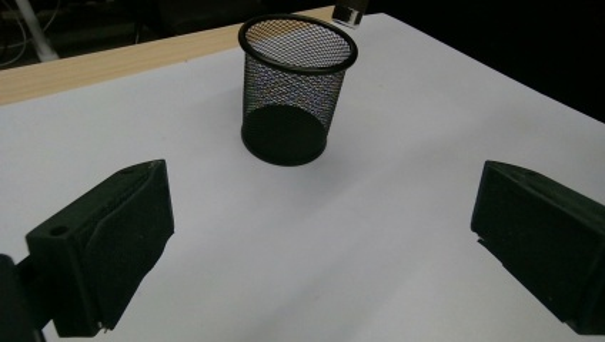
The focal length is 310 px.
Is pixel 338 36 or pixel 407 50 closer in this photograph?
pixel 338 36

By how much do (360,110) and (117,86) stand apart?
261mm

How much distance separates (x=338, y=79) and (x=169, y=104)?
18.1 cm

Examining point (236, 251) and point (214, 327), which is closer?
point (214, 327)

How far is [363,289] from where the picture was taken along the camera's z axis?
0.213 m

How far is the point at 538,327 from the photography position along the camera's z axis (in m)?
0.215

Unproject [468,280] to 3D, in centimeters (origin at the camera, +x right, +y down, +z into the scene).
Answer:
(12.4, 8.2, 23.1)

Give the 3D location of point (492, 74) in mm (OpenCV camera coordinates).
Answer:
(291, -148, 470)

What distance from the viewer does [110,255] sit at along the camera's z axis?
63 millimetres

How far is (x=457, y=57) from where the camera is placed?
1.613 feet

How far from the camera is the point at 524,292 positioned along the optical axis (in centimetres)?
23.1

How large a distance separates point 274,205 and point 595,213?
204 mm

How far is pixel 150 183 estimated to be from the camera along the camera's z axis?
3.12 inches

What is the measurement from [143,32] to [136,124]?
925mm

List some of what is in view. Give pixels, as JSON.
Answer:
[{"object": "black mesh cup", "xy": [297, 91]}]

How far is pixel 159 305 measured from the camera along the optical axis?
7.35 inches

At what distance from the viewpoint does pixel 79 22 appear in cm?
158.1

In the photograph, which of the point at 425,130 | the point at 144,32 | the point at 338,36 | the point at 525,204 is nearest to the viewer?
the point at 525,204
